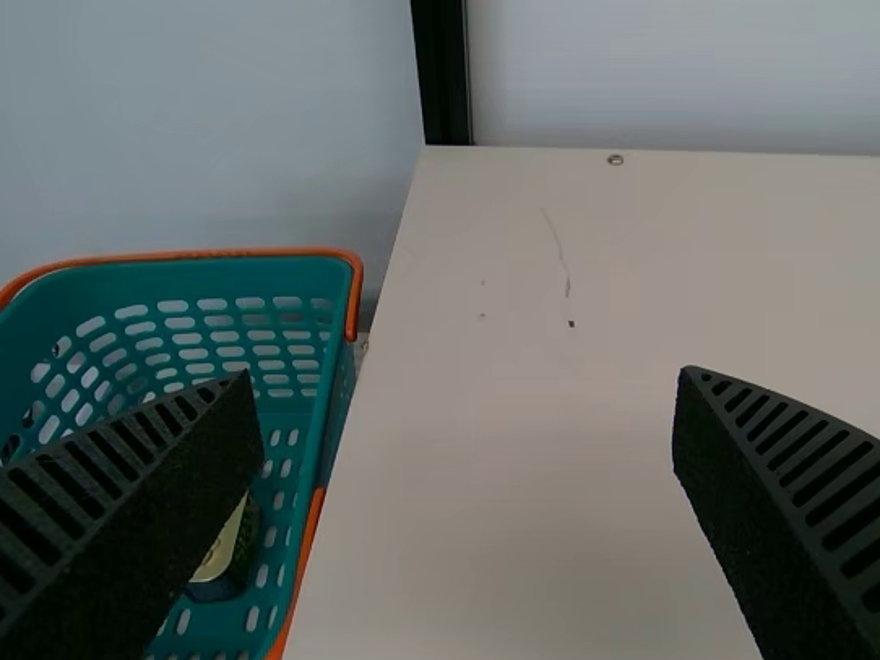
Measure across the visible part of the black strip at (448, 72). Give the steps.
Actual span ≈ 3.9 cm
Opposite edges: (418, 74), (467, 71)
Span in the image = √((467 − 418)² + (74 − 71)²) = 49 px
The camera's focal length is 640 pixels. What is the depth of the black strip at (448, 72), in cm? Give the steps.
Depth = focal length × actual span ÷ span in the image = 640 × 3.9 ÷ 49 = 50.9 cm
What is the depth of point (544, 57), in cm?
53.4
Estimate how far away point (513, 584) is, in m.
0.299
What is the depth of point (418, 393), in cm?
37.4
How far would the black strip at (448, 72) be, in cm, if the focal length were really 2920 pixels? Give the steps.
Depth = focal length × actual span ÷ span in the image = 2920 × 3.9 ÷ 49 = 232.4 cm
